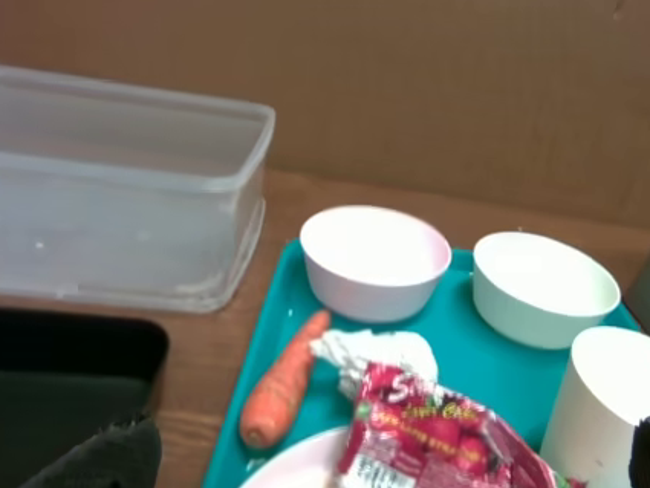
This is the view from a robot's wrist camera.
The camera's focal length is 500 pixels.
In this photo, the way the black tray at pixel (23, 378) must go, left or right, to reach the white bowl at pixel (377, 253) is right.
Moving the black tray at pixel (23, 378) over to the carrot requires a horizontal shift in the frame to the right.
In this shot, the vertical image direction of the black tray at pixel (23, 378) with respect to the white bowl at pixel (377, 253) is down.
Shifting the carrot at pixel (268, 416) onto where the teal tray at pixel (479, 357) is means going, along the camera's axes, 128 mm to the right, 9 mm up and 113 mm forward.
